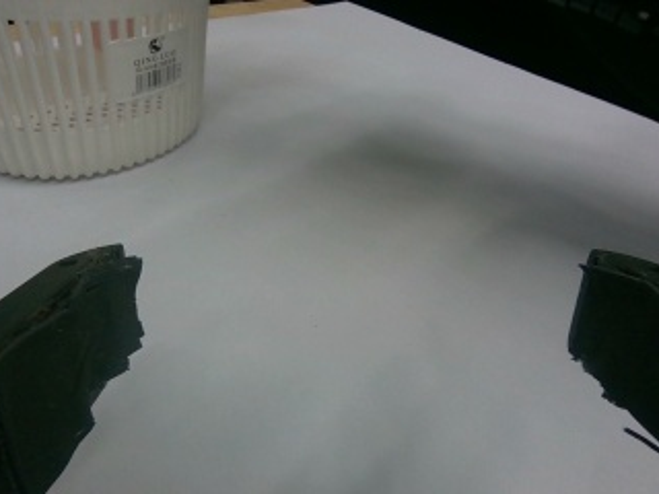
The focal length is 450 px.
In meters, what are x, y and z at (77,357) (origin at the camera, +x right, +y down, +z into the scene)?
(-0.040, 0.018, 0.069)

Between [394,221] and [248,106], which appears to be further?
[248,106]

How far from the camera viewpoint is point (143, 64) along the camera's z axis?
0.712 ft

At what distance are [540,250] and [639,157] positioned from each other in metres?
0.22

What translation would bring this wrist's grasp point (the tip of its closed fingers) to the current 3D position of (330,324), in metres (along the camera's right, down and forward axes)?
(-0.004, 0.027, 0.084)

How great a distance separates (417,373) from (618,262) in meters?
0.12

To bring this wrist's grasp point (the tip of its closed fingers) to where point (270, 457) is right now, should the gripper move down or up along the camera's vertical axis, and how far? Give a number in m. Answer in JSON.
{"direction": "down", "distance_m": 0.064}

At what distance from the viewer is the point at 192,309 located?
188 millimetres

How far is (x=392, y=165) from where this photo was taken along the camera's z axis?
1.035 ft

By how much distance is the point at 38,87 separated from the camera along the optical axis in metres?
0.19

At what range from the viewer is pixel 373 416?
169 millimetres

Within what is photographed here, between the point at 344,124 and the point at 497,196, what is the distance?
125mm

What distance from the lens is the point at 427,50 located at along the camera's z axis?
0.54 meters

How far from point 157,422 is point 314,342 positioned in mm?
68

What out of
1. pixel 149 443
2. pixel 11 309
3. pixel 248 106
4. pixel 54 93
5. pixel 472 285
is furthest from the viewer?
pixel 248 106

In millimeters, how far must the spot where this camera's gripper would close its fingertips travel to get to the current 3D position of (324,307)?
93

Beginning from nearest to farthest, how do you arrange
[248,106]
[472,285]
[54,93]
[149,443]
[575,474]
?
[149,443] < [575,474] < [54,93] < [472,285] < [248,106]

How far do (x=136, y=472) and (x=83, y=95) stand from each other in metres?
0.17

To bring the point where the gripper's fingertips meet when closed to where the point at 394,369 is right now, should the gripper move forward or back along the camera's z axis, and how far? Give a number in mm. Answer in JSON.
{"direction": "forward", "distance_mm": 73}

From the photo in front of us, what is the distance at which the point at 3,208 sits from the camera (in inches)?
8.23

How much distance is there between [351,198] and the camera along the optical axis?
0.901ft

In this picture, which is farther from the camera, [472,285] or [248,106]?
[248,106]

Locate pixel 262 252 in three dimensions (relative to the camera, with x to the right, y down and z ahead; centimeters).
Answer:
(-3.4, 0.3, 22.4)

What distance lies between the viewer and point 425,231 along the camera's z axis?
0.27 meters

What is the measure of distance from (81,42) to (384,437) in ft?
0.69

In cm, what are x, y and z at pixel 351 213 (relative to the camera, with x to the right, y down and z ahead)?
(1.2, -2.0, 26.3)
